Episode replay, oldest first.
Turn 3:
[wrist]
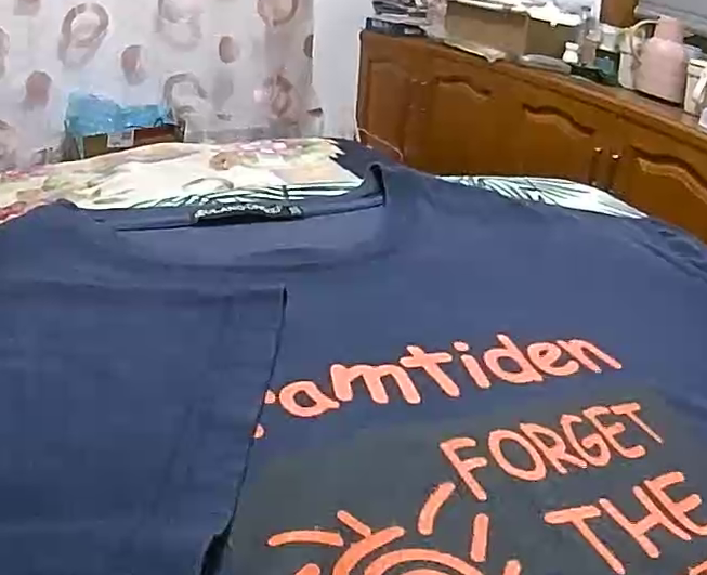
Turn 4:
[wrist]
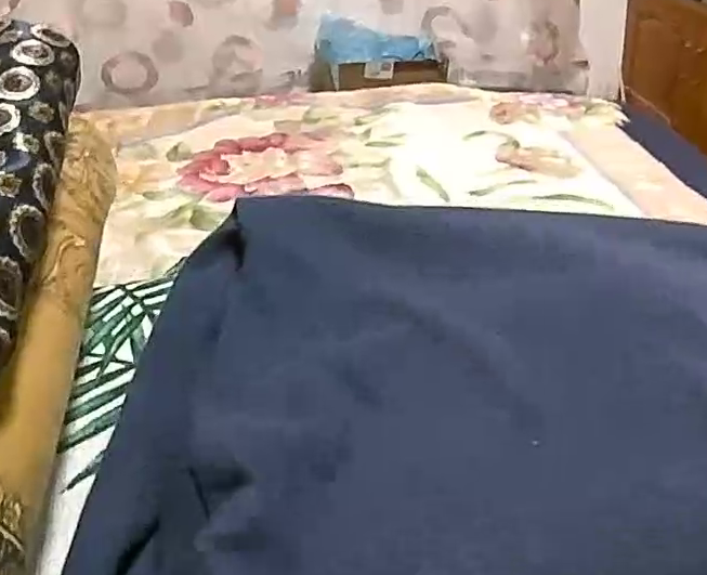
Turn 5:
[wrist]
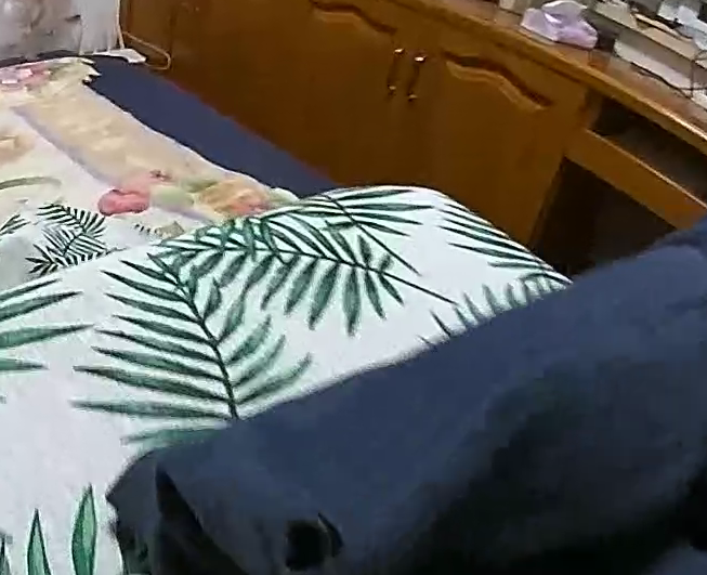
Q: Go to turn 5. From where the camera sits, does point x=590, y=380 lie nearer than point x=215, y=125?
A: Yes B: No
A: A
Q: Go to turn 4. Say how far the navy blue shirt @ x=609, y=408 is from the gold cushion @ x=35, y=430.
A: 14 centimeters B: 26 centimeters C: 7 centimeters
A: A
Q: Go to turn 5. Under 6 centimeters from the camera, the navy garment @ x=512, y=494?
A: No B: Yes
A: A
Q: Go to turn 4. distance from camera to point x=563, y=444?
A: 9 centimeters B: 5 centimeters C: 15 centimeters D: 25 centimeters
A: C
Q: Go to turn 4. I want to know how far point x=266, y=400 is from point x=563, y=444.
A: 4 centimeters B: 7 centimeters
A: B
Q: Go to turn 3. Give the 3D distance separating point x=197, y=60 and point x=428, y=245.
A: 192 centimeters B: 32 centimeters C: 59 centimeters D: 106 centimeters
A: A
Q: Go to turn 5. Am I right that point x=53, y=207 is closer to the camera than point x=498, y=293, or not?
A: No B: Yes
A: A
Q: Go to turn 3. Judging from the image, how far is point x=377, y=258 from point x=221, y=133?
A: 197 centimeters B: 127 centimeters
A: A
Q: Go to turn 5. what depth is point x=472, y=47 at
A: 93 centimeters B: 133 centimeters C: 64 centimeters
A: B
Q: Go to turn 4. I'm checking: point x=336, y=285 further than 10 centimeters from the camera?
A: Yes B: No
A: A
